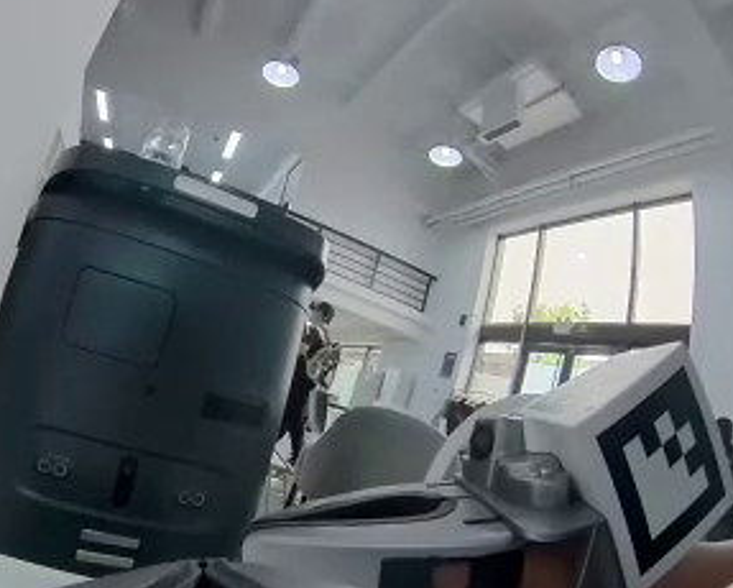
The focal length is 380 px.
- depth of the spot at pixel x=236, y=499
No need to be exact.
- Around 2 feet
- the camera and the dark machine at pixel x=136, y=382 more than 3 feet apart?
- No
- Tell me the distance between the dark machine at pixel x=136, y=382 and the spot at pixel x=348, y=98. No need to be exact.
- Around 21 feet
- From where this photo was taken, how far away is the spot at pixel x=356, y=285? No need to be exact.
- Around 22 feet
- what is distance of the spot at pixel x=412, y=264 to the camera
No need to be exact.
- Around 23 feet
